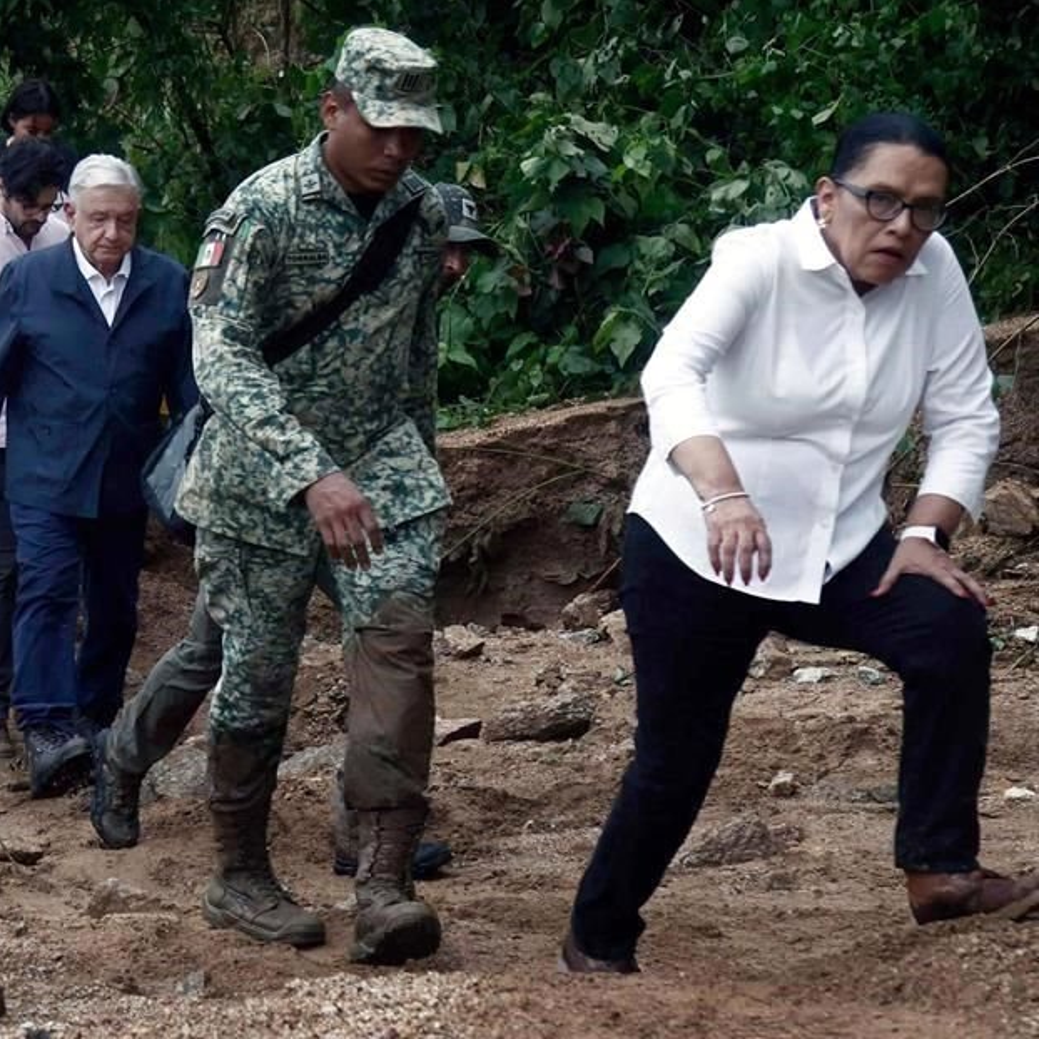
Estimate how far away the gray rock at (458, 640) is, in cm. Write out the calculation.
Endpoints: (436, 642), (486, 642)
Real span ≈ 19.7 cm
Apparent span = 486 − 436 = 50 px
Focal length ≈ 5020 px
Distance from the camera = focal length × real span / apparent span = 5020 × 19.7 / 50 = 1977.9 cm
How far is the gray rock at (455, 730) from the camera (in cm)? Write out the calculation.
Endpoints: (434, 728), (482, 727)
Real span ≈ 16.5 cm
Apparent span = √((482 − 434)² + (728 − 727)²) = 48 px
Distance from the camera = focal length × real span / apparent span = 5020 × 16.5 / 48 = 1725.6 cm
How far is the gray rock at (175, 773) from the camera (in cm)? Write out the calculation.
Endpoints: (202, 735), (202, 802)
Real span ≈ 21.9 cm
Apparent span = 802 − 735 = 67 px
Distance from the camera = focal length × real span / apparent span = 5020 × 21.9 / 67 = 1640.9 cm
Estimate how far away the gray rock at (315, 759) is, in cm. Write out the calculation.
Endpoints: (279, 769), (343, 754)
Real span ≈ 21.7 cm
Apparent span = √((343 − 279)² + (769 − 754)²) = 66 px
Distance from the camera = focal length × real span / apparent span = 5020 × 21.7 / 66 = 1650.5 cm
